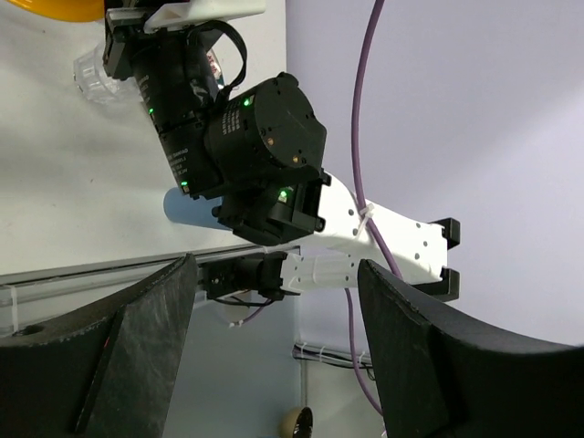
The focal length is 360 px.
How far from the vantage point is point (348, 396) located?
1.021m

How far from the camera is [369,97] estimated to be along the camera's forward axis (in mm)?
893

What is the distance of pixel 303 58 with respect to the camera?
0.974 m

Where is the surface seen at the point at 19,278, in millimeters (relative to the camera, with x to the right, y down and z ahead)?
(-303, 64, 394)

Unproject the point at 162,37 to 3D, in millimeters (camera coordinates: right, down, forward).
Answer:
(-85, -123, 236)

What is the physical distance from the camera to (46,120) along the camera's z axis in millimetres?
420

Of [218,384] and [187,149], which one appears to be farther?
[218,384]

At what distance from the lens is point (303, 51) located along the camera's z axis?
0.974m

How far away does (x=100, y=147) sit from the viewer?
0.480 m

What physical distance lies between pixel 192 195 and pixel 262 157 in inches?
3.10

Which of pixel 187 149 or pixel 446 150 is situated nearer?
pixel 187 149

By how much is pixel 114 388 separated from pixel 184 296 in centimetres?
5.3

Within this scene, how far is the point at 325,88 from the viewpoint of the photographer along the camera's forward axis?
0.947 m

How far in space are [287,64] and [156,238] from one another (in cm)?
66.9

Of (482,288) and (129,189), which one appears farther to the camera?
(482,288)

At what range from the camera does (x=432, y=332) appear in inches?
2.93

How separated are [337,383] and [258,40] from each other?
93.8 cm
